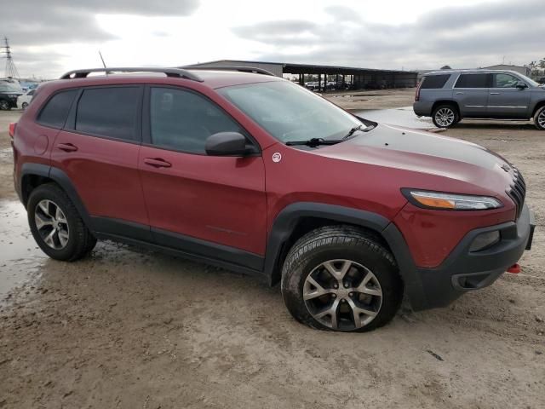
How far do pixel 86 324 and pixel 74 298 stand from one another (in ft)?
1.56

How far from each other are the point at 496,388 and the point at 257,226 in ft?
5.52

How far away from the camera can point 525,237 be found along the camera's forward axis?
276 cm

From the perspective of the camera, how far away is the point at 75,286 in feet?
12.3

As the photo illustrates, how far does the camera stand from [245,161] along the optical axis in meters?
2.99

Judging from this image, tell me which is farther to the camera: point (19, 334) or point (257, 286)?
point (257, 286)

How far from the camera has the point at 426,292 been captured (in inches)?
105

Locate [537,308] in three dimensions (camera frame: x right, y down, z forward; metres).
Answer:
(1.89, 0.74, 3.17)

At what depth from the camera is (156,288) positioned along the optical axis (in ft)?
12.0

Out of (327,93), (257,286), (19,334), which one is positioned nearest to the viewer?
(19,334)

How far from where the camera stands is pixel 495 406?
2285 mm

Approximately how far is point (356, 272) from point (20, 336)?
231 centimetres

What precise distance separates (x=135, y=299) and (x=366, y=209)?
1.98m

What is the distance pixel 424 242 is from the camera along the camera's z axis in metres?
2.57

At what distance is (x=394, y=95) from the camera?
42.1m

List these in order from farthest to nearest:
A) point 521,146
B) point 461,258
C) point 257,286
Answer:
point 521,146, point 257,286, point 461,258

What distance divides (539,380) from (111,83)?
3666mm

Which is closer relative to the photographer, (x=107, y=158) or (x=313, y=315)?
(x=313, y=315)

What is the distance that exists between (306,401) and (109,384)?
44.1 inches

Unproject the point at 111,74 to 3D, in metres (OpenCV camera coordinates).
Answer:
(-1.41, -1.14, 3.89)

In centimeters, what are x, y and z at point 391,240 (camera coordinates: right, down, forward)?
(70, 21, 263)

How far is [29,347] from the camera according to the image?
114 inches
